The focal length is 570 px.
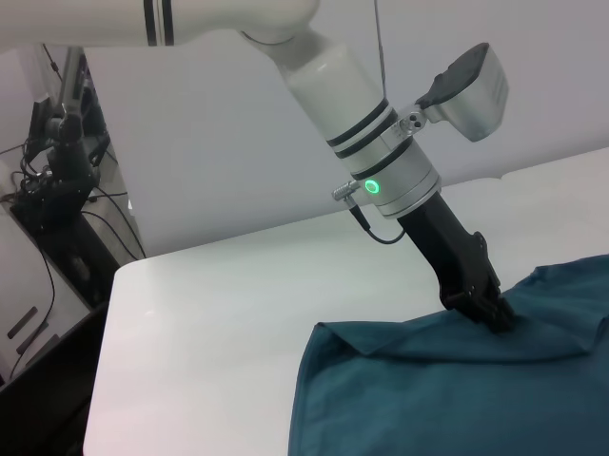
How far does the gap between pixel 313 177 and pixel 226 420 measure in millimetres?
453

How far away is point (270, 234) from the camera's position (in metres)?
0.852

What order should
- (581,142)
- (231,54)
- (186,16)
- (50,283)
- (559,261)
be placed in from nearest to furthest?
(186,16)
(559,261)
(231,54)
(581,142)
(50,283)

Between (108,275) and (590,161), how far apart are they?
5.002 feet

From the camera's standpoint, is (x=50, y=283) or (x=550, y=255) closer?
(x=550, y=255)

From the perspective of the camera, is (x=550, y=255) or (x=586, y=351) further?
(x=550, y=255)

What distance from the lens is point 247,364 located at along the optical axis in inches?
22.20

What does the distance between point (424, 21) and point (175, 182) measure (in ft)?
1.376

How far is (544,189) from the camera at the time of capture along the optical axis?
82.9 centimetres

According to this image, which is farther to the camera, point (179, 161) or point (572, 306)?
point (179, 161)

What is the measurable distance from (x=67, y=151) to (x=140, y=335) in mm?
996

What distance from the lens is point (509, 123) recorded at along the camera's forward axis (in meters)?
0.897

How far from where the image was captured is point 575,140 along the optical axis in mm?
937

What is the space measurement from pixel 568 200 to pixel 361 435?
0.494 meters

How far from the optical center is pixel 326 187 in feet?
2.891

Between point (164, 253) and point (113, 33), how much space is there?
1.770 feet

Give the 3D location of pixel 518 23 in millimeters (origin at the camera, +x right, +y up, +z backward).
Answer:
(296, 296, -830)

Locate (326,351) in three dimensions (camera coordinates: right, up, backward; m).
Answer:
(0.016, -0.117, -0.555)

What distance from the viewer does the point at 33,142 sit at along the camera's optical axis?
164.0cm

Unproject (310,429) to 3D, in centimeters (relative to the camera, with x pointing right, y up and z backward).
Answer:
(0.0, -16.0, -46.4)

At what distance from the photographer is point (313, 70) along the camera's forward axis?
0.463 m

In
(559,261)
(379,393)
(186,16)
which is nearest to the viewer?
(186,16)

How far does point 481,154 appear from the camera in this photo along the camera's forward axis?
910 mm
